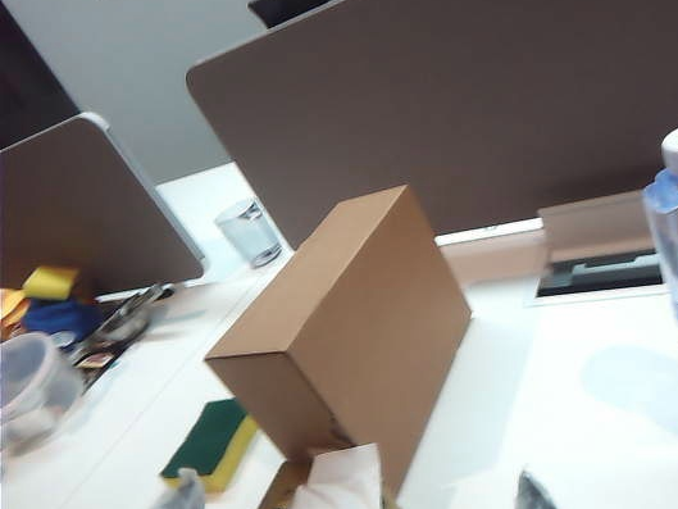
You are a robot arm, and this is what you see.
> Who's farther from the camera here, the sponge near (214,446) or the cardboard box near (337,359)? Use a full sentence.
Between the sponge near (214,446) and the cardboard box near (337,359), the one lying at greater depth is the sponge.
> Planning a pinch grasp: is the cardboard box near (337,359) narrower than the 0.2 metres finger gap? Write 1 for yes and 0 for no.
0
